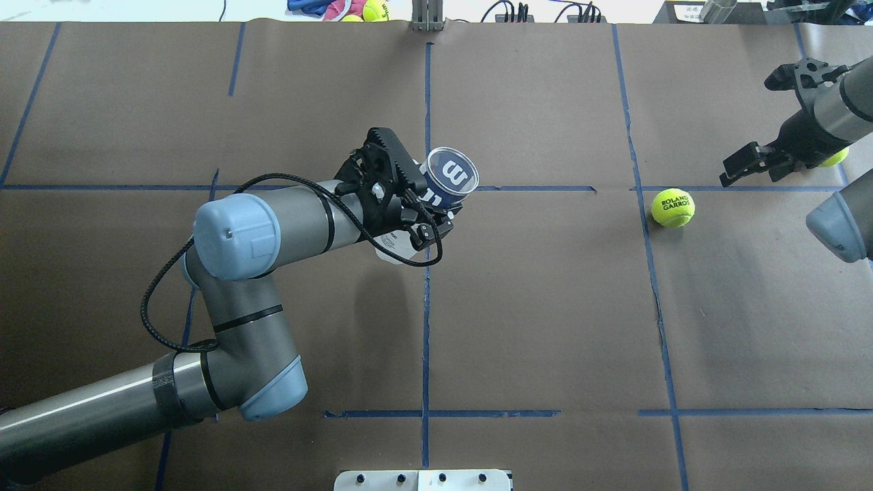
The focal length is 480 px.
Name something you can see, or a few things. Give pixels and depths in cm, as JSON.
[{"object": "yellow tennis ball on desk", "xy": [372, 10], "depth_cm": 111.6}, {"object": "blue and pink cloth", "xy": [331, 9], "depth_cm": 116.8}, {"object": "aluminium frame post", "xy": [427, 15], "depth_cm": 99.2}]
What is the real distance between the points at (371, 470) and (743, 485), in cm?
56.6
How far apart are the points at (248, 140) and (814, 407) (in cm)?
109.2
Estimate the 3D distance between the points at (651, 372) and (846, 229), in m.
0.350
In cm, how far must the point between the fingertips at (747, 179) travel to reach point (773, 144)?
11.1
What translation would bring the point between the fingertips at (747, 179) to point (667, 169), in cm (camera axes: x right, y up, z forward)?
-6.5, 3.7, 13.8
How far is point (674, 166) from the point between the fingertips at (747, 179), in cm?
15.8
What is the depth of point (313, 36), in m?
1.023
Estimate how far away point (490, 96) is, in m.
0.975
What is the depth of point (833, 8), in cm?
113.7
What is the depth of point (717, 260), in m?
0.853
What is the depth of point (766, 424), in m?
0.757
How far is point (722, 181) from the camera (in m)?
0.757
